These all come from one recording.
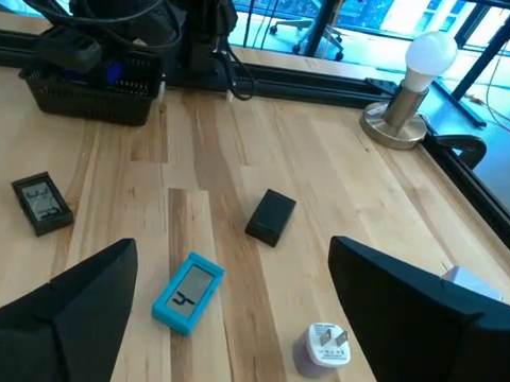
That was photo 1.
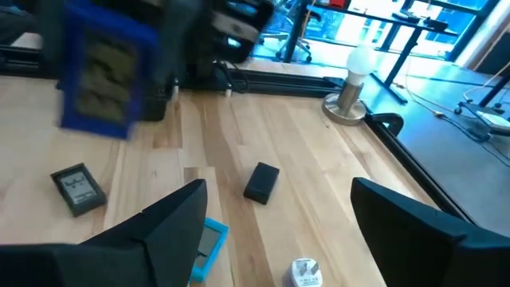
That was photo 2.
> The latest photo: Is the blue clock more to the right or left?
left
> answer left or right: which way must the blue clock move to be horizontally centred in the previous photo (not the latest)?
right
